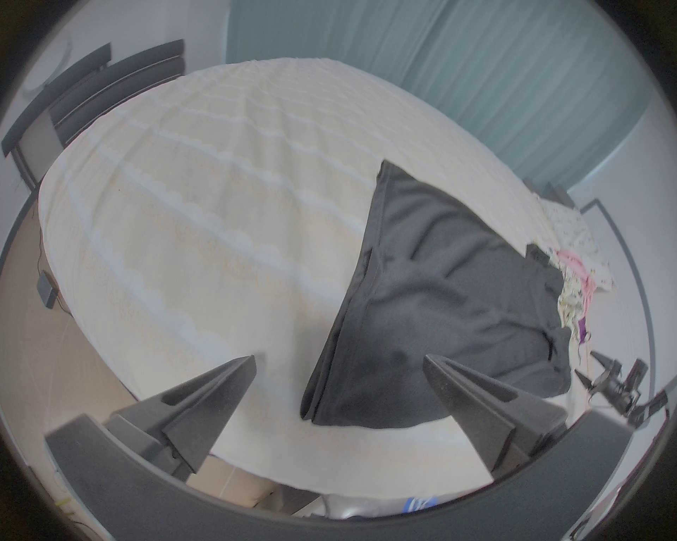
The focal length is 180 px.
[request] From this vantage point, how far off is pixel (x=304, y=103) in m? Round it.
[reply] 0.27
[request] Is pixel (x=255, y=151) more in the foreground than pixel (x=202, y=238)? Return a boolean.
[reply] False
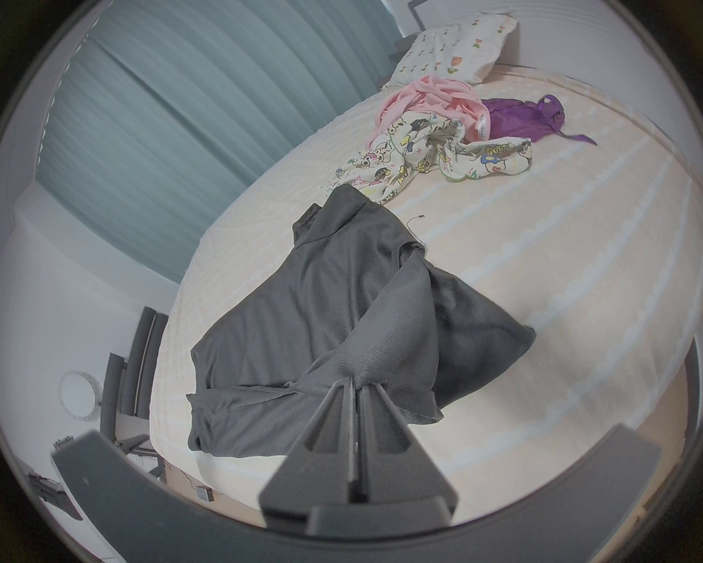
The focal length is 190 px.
[request] From this vantage point, how far off is pixel (x=518, y=256) in m? Round it.
[reply] 0.16
[request] Is pixel (x=357, y=146) more in the foreground than pixel (x=341, y=202)? Return a boolean.
[reply] False
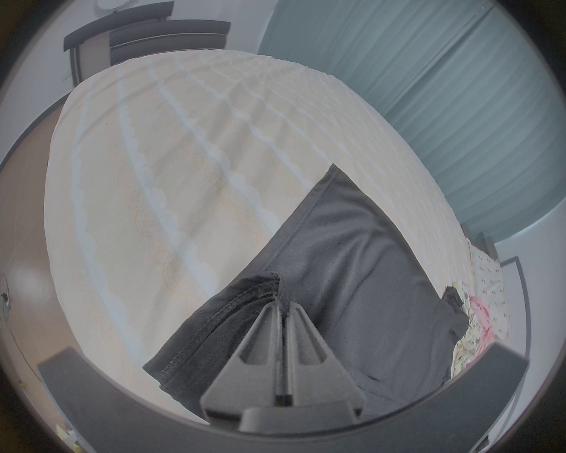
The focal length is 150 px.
[request] From this vantage point, how far off is pixel (x=197, y=175) in m? Round it.
[reply] 0.13
[request] Is pixel (x=391, y=317) more in the foreground than pixel (x=192, y=98)? Return a boolean.
[reply] True
